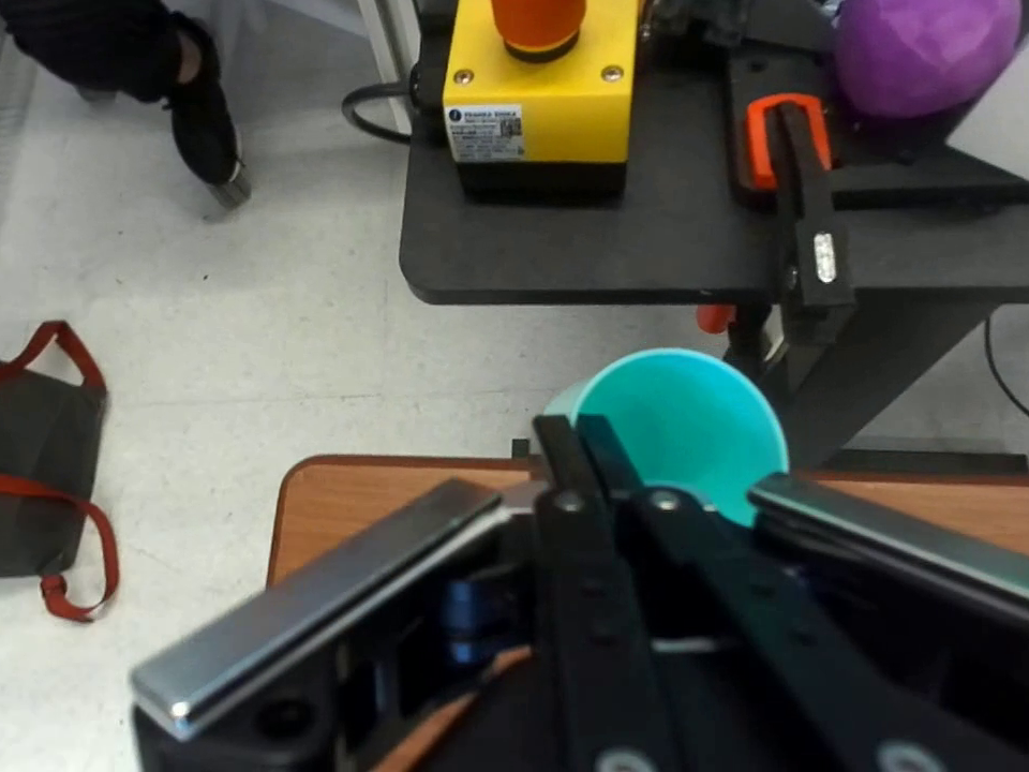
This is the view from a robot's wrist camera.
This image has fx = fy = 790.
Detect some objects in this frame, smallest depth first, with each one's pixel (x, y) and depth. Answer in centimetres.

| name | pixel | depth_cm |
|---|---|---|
| purple ball | [894, 58] | 27.7 |
| orange black clamp | [789, 148] | 29.8 |
| yellow emergency stop box | [512, 124] | 30.8 |

